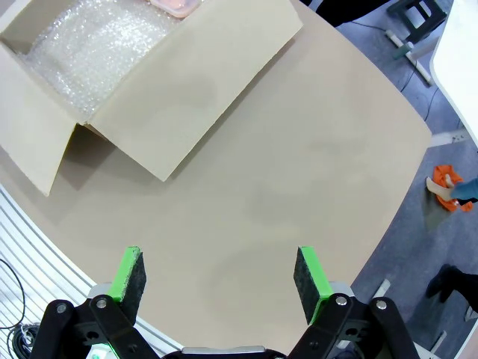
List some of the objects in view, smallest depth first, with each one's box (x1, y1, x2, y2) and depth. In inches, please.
1. open cardboard box: [0, 0, 302, 195], 12.3 in
2. clear bubble wrap: [22, 0, 180, 118], 13.8 in

